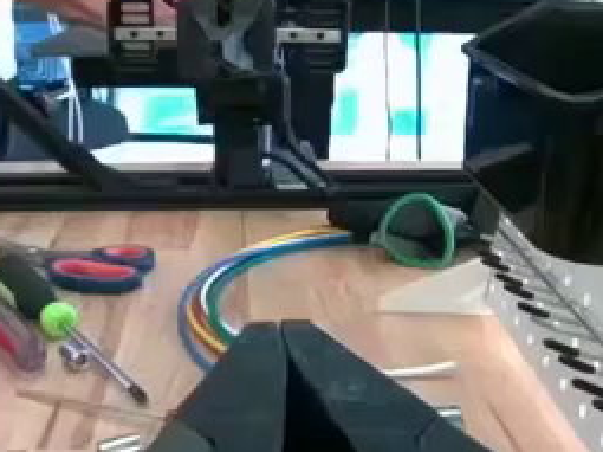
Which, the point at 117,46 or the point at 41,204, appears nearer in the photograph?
the point at 117,46

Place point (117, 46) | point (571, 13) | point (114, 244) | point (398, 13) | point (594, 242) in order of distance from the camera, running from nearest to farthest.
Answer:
1. point (594, 242)
2. point (571, 13)
3. point (117, 46)
4. point (114, 244)
5. point (398, 13)

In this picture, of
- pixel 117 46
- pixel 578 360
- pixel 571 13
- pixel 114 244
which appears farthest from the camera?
pixel 114 244

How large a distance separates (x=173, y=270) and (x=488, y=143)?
1.352 feet

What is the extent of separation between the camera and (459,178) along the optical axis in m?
0.831

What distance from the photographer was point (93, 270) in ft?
1.913

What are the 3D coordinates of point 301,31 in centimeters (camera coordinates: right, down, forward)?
(-0.2, -16.7, 66.2)

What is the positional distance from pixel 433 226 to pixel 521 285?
160 millimetres

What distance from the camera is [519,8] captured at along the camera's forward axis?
110.0 centimetres

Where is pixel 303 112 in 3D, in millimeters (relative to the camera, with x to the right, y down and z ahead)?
(0, -160, 1091)

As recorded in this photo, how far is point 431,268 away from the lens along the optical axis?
0.631 meters

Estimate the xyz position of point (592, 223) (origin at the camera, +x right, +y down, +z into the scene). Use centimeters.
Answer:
(6.9, -0.1, 19.5)

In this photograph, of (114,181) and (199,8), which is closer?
(199,8)

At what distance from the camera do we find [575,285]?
418mm

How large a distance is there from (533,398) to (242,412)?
41.2cm

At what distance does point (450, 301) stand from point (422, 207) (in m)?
0.095

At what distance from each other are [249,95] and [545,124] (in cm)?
53.4

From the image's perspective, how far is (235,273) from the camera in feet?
1.992

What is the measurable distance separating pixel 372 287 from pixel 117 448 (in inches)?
10.45

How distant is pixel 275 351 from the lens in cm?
9.4

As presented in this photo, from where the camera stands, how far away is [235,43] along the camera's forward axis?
532mm

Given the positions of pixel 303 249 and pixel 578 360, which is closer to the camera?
pixel 578 360

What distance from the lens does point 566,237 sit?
0.651ft
